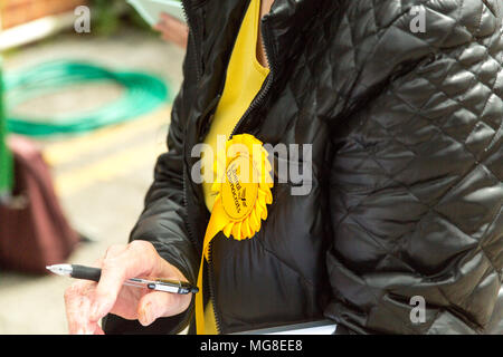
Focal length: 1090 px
Along the camera's viewing axis, the black pen is 98.3cm out.
Looking through the camera, the clipboard near (297, 329) is about 97.8cm away.
Comparing how far pixel (470, 11) and the rosette ribbon are from the camera, the farther is the rosette ribbon.
The range from the camera to pixel (215, 21) is 111.3cm.
Straight-line distance, the clipboard near (297, 329) to the rosette ribbon near (236, 199): 14.3cm.
The camera is separated from pixel (369, 194) by 92.1cm.
Pixel (404, 264) appears at a camera distance of 91.2cm.
